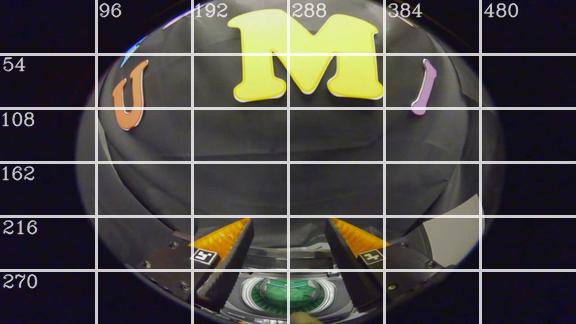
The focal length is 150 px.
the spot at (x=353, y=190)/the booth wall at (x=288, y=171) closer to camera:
the booth wall at (x=288, y=171)
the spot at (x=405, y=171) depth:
521 mm
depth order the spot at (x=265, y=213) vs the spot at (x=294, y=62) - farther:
the spot at (x=265, y=213)
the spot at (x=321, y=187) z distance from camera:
537 mm
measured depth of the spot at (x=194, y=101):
285 mm
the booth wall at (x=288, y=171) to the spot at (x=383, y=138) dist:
349 mm
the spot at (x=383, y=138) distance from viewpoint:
410 mm
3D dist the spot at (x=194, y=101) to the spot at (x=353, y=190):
678 mm
